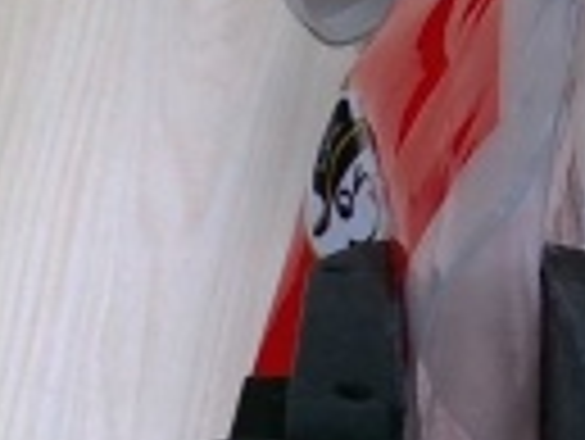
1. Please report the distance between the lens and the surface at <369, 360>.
Approximately 9.1 cm
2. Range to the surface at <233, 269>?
Approximately 38.6 cm
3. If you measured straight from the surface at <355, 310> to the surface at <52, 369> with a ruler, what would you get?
Approximately 30.5 cm
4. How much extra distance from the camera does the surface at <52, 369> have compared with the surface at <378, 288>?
Approximately 27.7 cm
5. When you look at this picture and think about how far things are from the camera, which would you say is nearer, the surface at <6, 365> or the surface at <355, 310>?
The surface at <355, 310>
